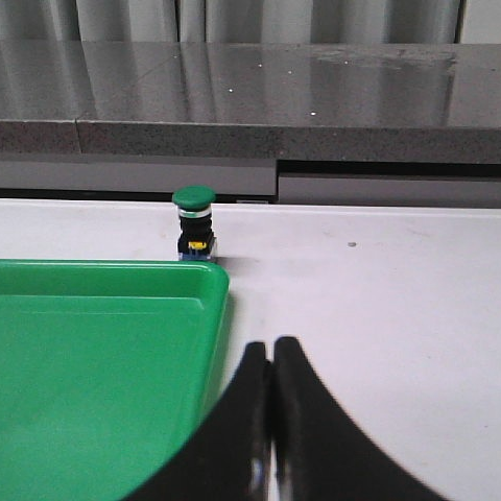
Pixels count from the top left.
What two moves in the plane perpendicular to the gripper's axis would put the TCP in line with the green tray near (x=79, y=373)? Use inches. 5.4 inches left and 5.7 inches down
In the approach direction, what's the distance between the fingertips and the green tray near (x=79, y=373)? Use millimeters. about 211 millimeters
